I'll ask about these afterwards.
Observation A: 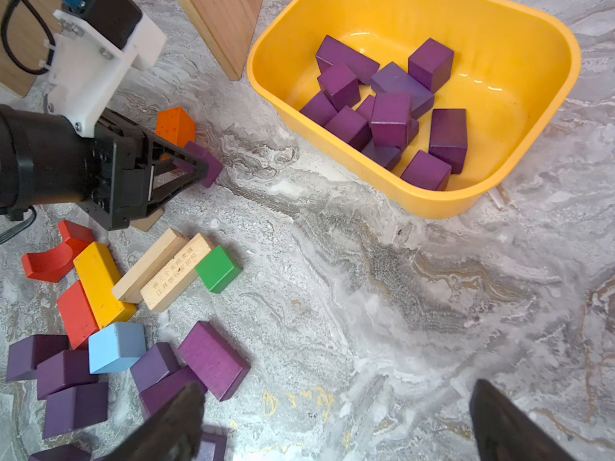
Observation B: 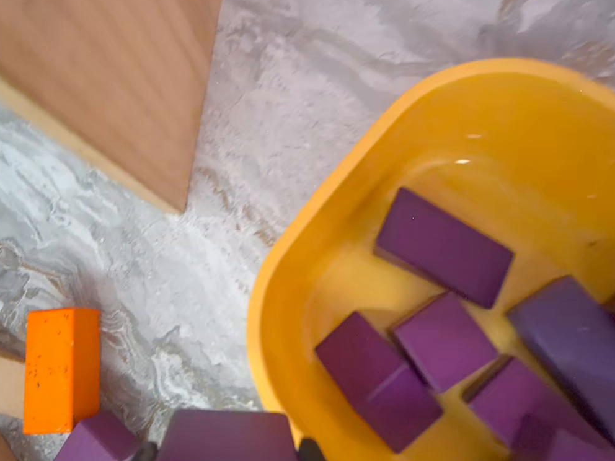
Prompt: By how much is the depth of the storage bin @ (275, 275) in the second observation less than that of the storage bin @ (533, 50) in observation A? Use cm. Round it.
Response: 4 centimetres.

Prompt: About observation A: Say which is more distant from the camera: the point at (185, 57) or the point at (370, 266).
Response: The point at (185, 57).

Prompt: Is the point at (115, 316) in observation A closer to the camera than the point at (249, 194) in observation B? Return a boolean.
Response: False

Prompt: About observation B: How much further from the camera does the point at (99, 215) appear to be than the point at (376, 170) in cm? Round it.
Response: 5 centimetres.

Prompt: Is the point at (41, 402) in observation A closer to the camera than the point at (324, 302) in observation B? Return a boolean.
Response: False

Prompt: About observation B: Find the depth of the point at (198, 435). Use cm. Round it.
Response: 9 centimetres.

